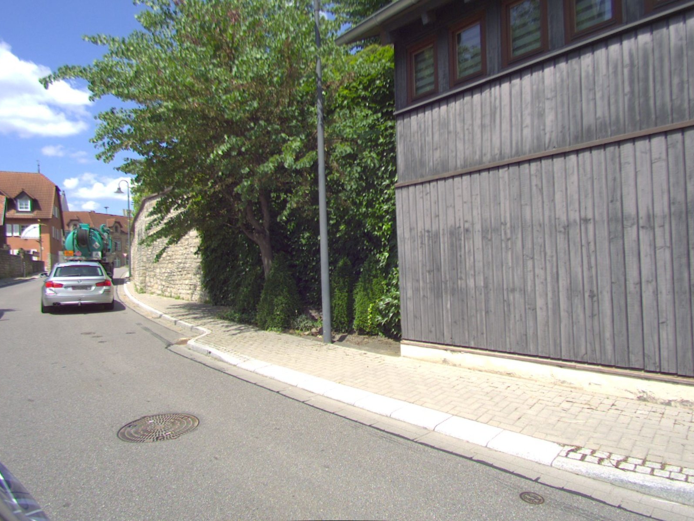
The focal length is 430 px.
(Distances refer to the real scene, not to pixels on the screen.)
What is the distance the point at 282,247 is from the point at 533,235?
7.23m

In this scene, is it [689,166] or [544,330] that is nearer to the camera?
[689,166]

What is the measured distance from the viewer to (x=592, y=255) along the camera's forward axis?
449 cm

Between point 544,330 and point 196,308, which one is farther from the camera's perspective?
point 196,308

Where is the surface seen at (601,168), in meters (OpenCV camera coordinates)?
(2.58, -0.91, 4.41)

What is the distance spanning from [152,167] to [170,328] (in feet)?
12.0

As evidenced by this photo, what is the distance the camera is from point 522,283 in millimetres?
5055

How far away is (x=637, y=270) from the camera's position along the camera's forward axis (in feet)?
13.9

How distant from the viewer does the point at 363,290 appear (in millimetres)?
8421

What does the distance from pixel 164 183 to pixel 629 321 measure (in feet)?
31.3

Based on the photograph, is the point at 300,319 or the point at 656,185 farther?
the point at 300,319

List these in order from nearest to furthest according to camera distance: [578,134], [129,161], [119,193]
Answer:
1. [578,134]
2. [129,161]
3. [119,193]

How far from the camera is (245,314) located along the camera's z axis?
10196mm

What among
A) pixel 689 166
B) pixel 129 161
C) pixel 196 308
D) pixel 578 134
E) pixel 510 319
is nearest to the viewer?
pixel 689 166

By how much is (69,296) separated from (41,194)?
1959 inches

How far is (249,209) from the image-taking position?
9.88 m

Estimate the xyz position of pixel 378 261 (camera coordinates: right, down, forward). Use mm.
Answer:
(628, 21, 8782)

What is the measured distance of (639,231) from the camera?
4166mm

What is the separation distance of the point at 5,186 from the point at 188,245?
50102 mm

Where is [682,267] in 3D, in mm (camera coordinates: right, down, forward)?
(3033, 62, 3950)

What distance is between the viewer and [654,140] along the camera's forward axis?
159 inches

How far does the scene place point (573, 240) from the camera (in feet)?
15.0

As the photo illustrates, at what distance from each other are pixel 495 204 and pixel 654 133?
5.49 ft
